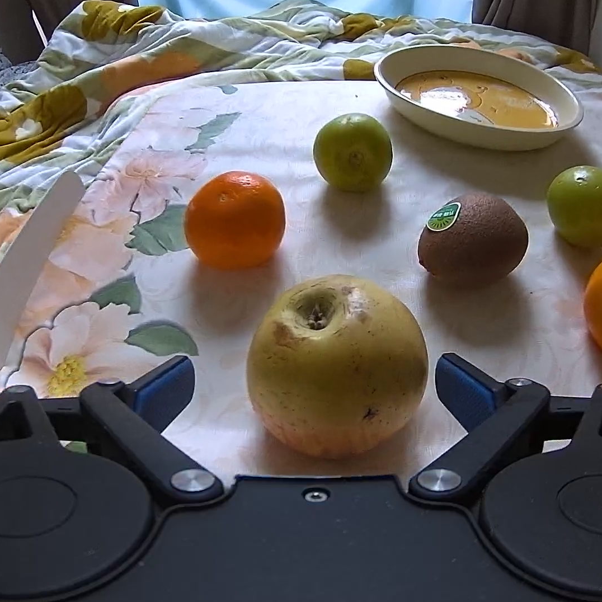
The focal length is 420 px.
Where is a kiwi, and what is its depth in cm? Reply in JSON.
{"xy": [474, 234], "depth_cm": 19.4}
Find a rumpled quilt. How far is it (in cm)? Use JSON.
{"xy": [8, 138], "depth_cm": 70.2}
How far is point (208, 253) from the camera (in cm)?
21.3
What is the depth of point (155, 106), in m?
0.39
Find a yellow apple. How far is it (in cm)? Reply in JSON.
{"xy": [337, 367], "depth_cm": 12.9}
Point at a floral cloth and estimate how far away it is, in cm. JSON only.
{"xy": [215, 110], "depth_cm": 37.1}
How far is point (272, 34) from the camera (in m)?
0.90
